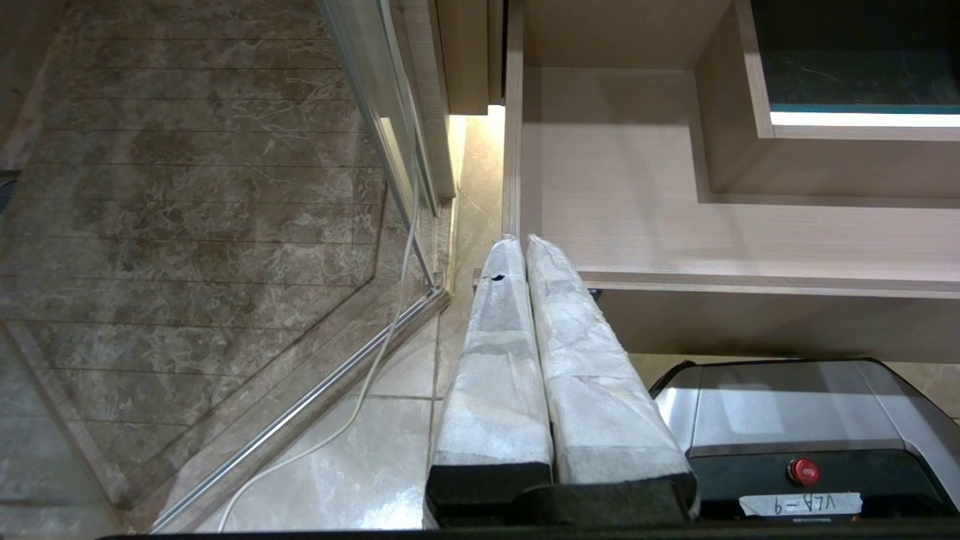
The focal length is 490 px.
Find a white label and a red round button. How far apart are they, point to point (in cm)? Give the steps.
White label: at (808, 503), depth ≈ 51.2 cm
Red round button: at (801, 469), depth ≈ 51.1 cm
Gap in the image plane ≈ 3.7 cm
Depth gap = 51.2 - 51.1 = 0.1 cm
Total distance = sqrt(gap in the image plane^2 + depth gap^2) = sqrt(3.7^2 + 0.1^2) = 3.7 cm
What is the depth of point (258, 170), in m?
0.911
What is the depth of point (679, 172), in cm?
61.1
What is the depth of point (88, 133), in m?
0.949
